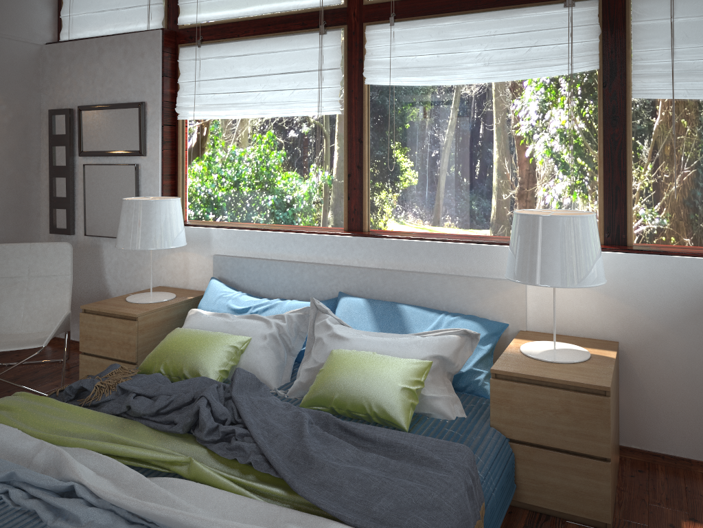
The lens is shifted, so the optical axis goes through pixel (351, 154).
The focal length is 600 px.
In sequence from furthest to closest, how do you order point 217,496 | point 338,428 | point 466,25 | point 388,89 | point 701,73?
point 388,89, point 466,25, point 701,73, point 338,428, point 217,496

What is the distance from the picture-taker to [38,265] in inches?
150

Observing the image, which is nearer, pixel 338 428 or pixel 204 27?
pixel 338 428

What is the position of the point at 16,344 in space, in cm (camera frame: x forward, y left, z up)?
(333, 186, -105)

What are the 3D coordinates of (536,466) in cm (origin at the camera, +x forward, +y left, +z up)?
(223, -69, -116)

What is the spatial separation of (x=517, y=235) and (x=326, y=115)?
1.47 meters

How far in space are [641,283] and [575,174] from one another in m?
0.57

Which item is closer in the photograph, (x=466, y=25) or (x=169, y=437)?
(x=169, y=437)

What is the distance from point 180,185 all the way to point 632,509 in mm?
3033

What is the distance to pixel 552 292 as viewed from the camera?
2816 millimetres

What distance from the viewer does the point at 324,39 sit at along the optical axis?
3.51 meters

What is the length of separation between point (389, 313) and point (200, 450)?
1234 millimetres

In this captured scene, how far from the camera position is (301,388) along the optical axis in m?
2.56

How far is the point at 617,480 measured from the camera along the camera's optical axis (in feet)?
8.11

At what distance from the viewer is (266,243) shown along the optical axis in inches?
140

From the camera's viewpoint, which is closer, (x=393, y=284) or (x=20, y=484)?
(x=20, y=484)

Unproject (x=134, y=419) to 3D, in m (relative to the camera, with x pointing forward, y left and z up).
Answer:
(2.18, 0.79, -0.96)

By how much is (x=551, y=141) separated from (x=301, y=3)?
1652 millimetres

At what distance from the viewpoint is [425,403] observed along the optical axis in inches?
93.5

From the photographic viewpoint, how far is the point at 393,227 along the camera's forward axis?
3335mm

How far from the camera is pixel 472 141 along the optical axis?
3.14 metres

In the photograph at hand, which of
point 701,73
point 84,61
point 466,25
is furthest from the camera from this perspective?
point 84,61

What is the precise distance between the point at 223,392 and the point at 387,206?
1.48 m
